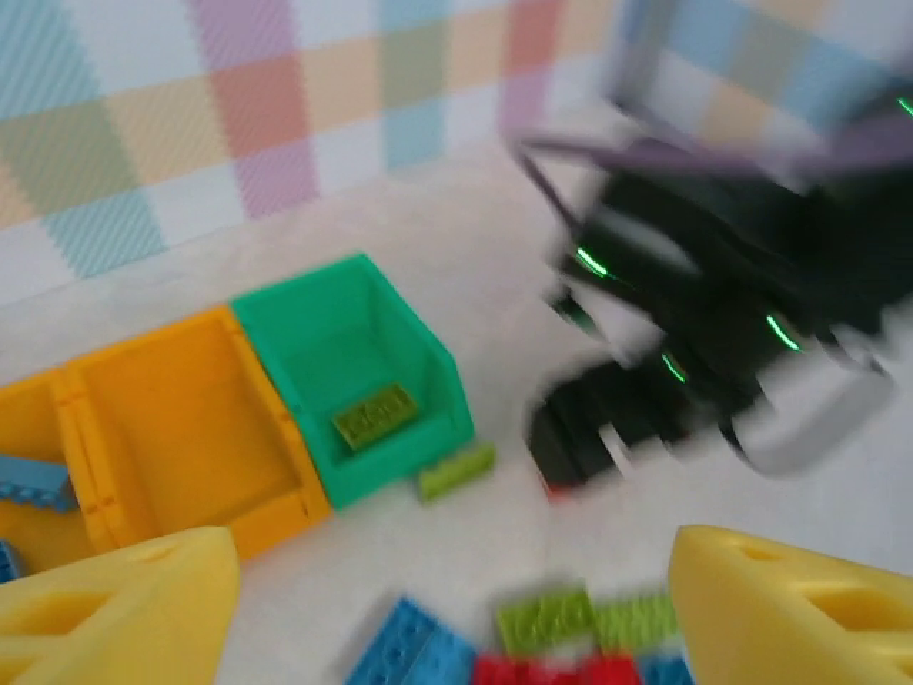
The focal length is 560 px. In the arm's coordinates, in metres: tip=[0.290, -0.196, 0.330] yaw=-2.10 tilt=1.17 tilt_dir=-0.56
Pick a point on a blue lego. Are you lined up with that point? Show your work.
Blue lego: at (30, 481)
Going straight down, the gripper lands: below the image
Gap right in the image: about -0.273 m
Gap up in the image: about 0.150 m
Image right, in the arm's axes = (cos(yaw), sin(yaw)) = (cos(-2.10), sin(-2.10)) = (-0.505, -0.863)
Image up, in the arm's axes = (-sin(yaw), cos(yaw)) = (0.863, -0.505)
Move = gap right * image right + gap up * image up = -0.273 * (-0.505, -0.863) + 0.150 * (0.863, -0.505) = (0.267, 0.160) m
Target = tip + move = (0.290, -0.196) + (0.267, 0.160) = (0.557, -0.036) m
Distance to move = sqrt(0.267^2 + 0.160^2) = 0.311 m
Lined up (within 0.02 m)? 0.311 >= 0.02, so no
